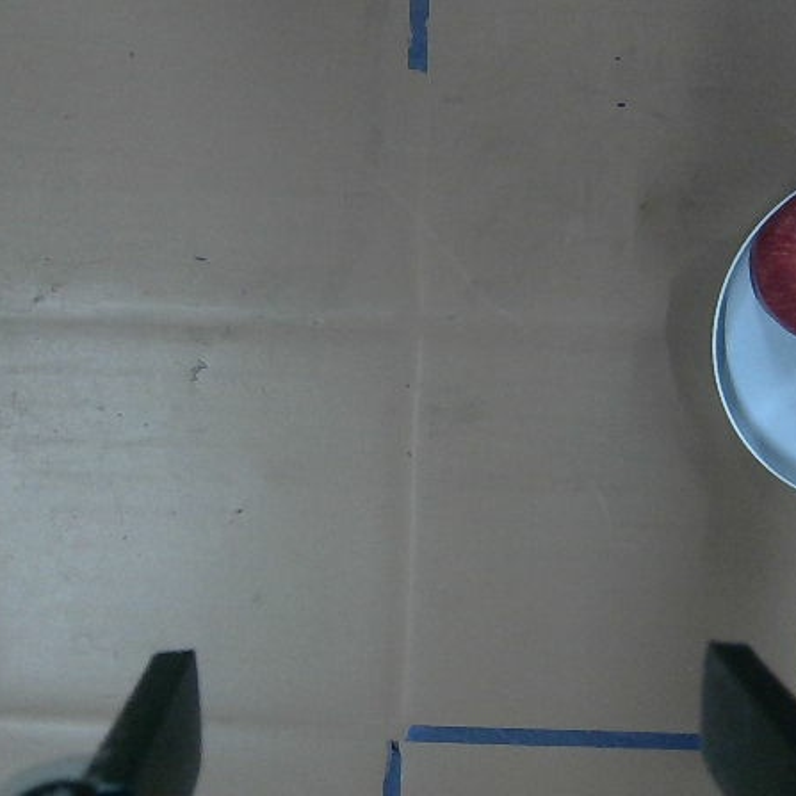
Looking at this frame, should the TCP go left to align with the plate at <770, 373>? Answer yes or no. Answer: No
How much further along its pointing direction must the tool tip go to reach the level of the plate at <770, 373>? I need it in inches. Round it. Answer: Approximately 11 inches
Robot, how far up or down in your own frame do you need to shift to line up with the plate at <770, 373>? I need it in inches. Round it. Answer: Up: 1 inch
